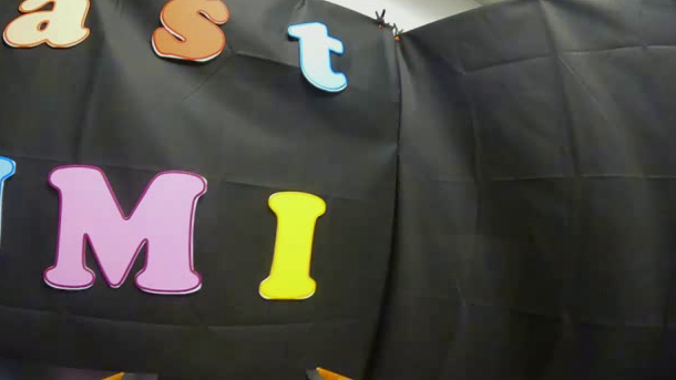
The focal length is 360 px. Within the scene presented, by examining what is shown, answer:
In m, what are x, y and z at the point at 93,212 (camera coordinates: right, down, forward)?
(-0.512, 0.046, 0.643)

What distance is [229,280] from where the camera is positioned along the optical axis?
79.3 cm

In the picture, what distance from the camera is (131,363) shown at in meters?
0.627

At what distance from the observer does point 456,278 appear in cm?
96.9

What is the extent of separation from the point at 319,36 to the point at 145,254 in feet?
2.981

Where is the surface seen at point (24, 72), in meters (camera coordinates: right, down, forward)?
(-0.700, -0.358, 0.582)

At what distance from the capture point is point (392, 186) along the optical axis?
112.1cm

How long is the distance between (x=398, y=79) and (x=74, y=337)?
132.0cm

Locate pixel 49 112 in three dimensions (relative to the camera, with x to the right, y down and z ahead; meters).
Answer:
(-0.625, -0.226, 0.612)

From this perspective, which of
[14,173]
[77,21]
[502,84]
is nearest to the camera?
[14,173]

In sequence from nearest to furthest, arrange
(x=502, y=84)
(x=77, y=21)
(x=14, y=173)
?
(x=14, y=173) → (x=77, y=21) → (x=502, y=84)

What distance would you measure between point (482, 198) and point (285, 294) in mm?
621

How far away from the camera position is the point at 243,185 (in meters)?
0.849

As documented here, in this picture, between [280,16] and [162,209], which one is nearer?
[162,209]

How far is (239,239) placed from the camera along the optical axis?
823 mm

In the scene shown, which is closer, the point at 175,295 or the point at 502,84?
the point at 175,295

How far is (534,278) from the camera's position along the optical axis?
2.660 ft

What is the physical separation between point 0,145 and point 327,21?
106.1 centimetres

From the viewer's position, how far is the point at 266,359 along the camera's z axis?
0.810m

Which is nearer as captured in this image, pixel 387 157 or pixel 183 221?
pixel 183 221

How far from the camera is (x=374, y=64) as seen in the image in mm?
1188

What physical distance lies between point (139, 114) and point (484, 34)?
3.610 feet

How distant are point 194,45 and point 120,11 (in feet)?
0.788
